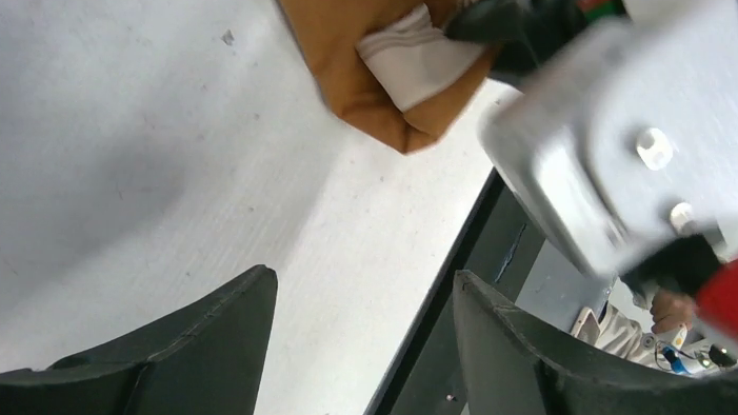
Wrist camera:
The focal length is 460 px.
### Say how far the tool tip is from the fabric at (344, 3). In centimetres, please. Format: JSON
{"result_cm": 11.2}

